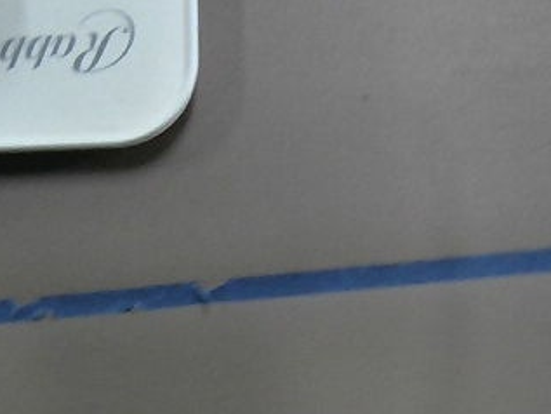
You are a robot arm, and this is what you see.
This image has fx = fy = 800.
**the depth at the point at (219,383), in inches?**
It's 12.9 in away.

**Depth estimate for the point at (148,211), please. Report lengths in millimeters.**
Estimated at 343 mm.

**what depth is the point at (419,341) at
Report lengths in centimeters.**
About 32.3 cm.

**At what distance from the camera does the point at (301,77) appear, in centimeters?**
The point at (301,77) sits about 34.9 cm away.

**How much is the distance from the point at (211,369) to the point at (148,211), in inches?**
Roughly 2.8 in in a straight line.

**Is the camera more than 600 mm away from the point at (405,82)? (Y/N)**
N

